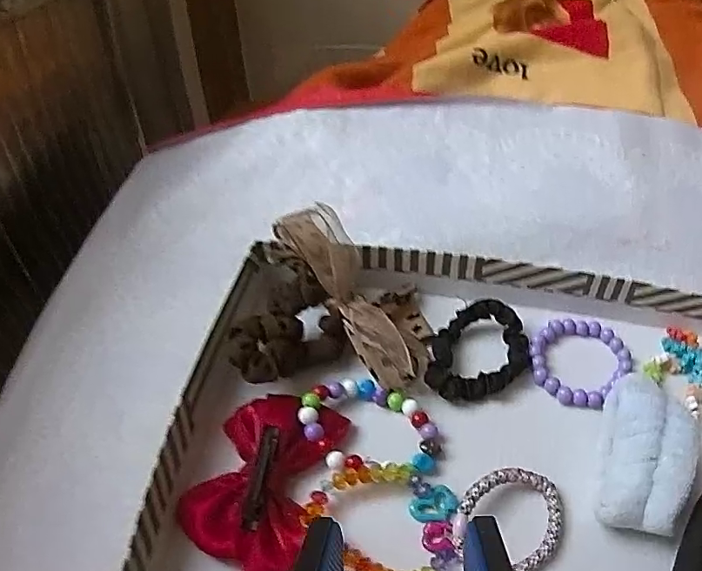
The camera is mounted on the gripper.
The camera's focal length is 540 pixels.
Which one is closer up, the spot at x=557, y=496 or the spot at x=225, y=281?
the spot at x=557, y=496
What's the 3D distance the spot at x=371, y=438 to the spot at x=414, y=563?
73 mm
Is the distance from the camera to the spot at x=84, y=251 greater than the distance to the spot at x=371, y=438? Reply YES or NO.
YES
